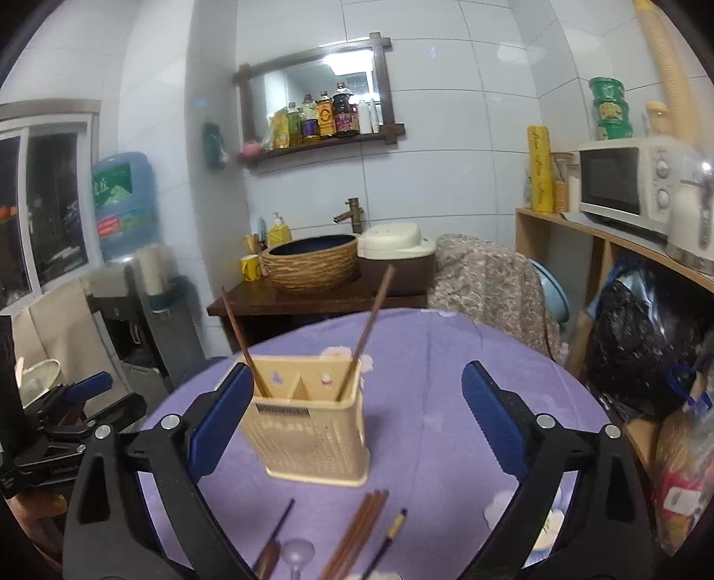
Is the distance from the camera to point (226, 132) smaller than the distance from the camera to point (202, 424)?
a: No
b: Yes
a
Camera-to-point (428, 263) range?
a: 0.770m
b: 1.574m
a
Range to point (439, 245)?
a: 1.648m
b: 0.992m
b
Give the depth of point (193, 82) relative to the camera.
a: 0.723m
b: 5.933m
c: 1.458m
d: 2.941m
a
